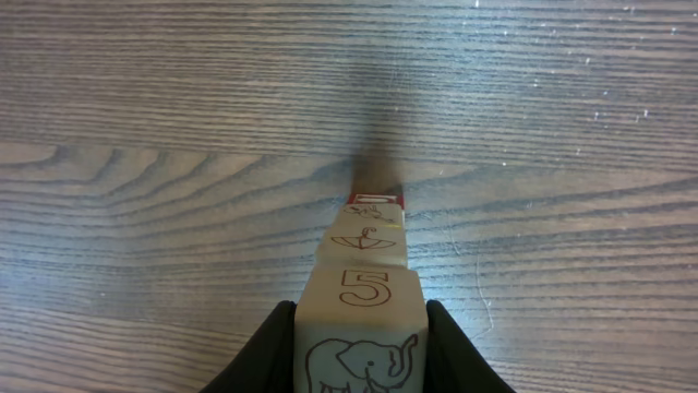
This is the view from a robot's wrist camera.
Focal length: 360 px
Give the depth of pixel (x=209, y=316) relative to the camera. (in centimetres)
23.5
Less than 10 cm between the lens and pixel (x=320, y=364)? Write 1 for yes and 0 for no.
1
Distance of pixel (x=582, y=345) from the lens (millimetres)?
207
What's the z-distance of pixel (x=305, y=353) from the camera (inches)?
3.2
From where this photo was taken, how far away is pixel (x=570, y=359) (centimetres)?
21.0
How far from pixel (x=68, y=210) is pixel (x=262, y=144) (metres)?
0.142
